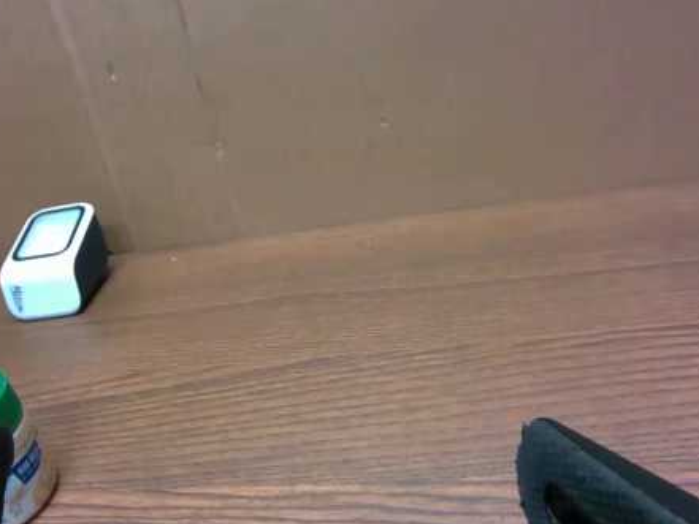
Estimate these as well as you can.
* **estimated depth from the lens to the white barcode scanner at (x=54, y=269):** 54.1 cm
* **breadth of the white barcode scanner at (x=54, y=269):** 11.5 cm
